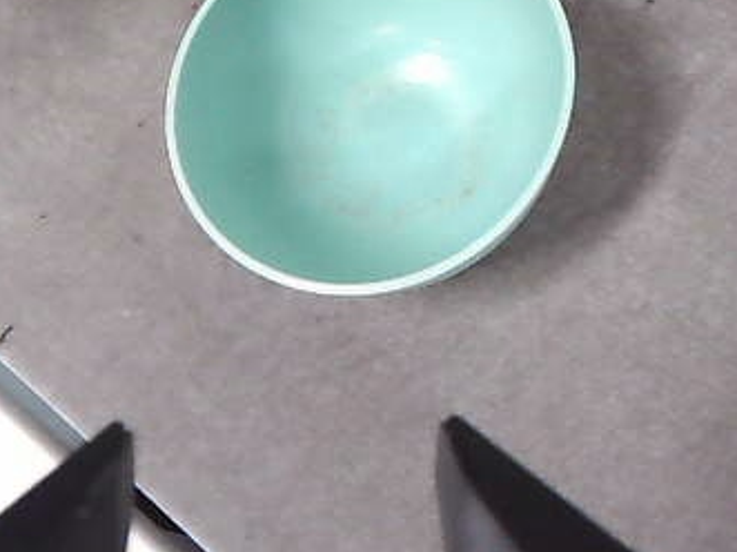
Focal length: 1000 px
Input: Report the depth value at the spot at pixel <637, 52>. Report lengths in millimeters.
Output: 327 mm
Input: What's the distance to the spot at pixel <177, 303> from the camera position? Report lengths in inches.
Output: 13.6 in
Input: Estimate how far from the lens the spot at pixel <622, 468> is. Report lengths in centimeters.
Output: 30.0 cm
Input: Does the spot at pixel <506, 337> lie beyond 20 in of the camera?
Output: no
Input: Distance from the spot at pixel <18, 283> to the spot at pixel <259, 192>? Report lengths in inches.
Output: 4.1 in
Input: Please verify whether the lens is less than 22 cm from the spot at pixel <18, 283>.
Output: no
